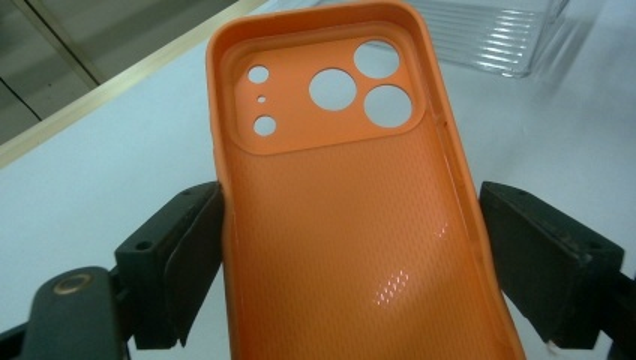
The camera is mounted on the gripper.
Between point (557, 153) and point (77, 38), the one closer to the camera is point (557, 153).
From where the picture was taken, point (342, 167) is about 3.9 inches away.
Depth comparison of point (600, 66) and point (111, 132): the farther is point (111, 132).
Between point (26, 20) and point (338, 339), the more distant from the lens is point (26, 20).
